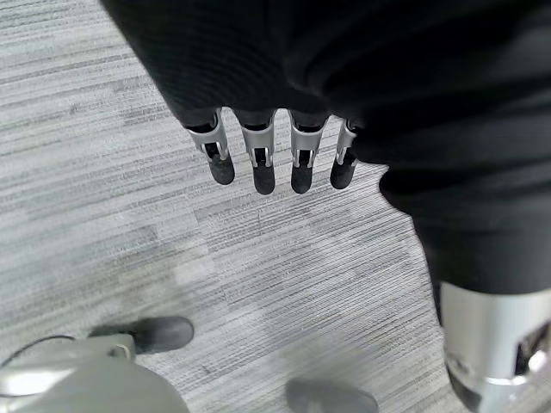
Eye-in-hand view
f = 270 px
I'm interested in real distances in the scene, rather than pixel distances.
Straight-line distance, pixel [346, 308] to pixel [187, 224]: 38.6 cm.
distance from pixel [351, 317] to pixel [181, 302] is roughly 36.4 cm
Depth-wise, of pixel [274, 81] and pixel [181, 302], the nearer is pixel [274, 81].
The camera sees pixel [179, 184] at a depth of 53.7 cm.
The depth of pixel [351, 317] is 60.0 cm.
